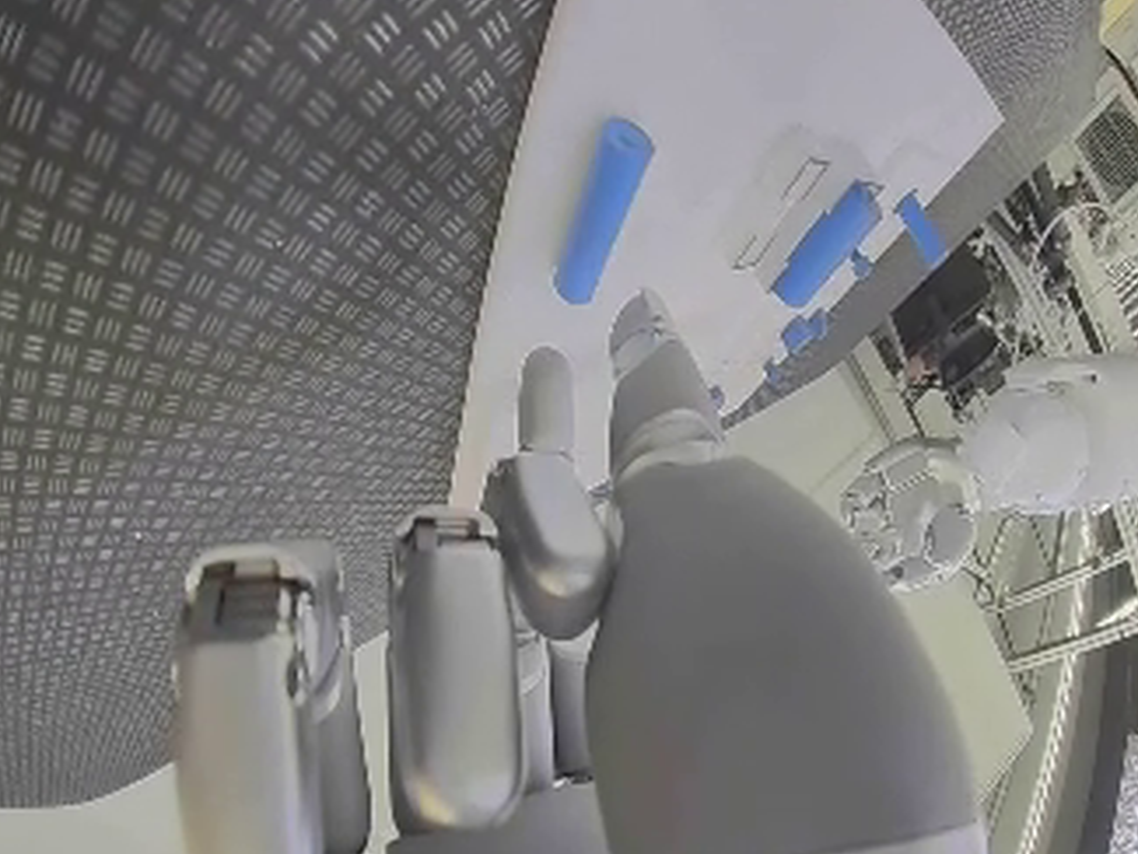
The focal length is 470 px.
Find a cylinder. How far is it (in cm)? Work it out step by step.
Location: (607, 208)
Edges: (572, 303), (632, 124)
Size in the image = √((632 - 572)² + (303 - 124)²) = 189 px
Actual size ≈ 4.9 cm
Distance = focal length · actual size / size in the image = 470 · 4.9 / 189 = 12.2 cm
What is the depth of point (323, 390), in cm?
13.4
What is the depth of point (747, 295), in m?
0.27
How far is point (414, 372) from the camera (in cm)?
15.7
